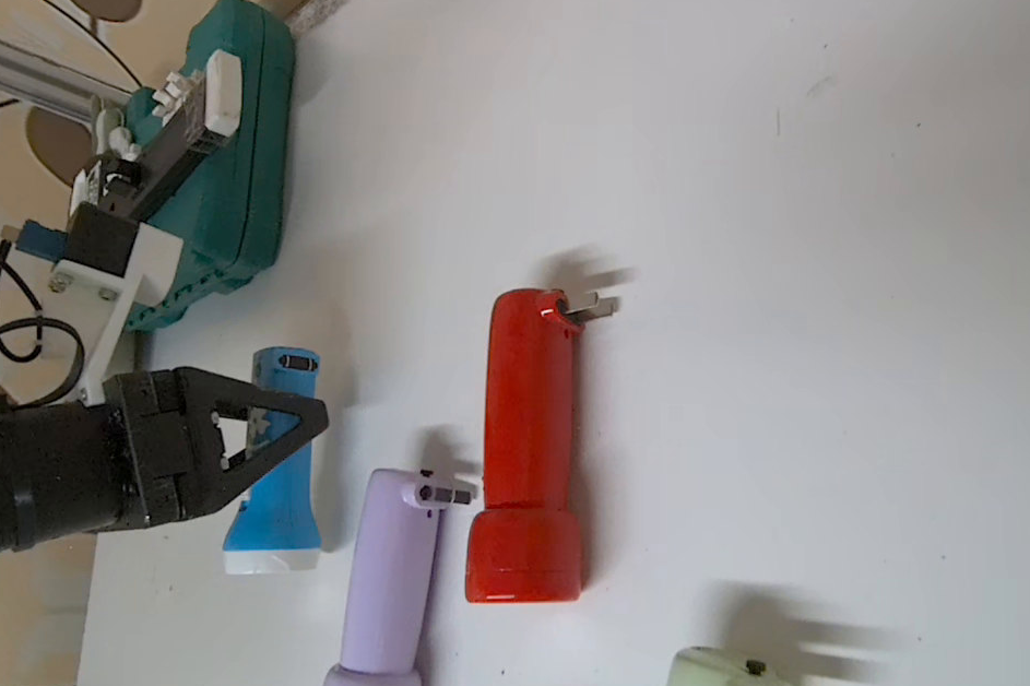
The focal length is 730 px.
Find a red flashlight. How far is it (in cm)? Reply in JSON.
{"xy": [521, 539], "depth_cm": 28.3}
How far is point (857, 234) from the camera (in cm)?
24.8
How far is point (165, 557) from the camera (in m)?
0.58
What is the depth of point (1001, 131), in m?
0.22
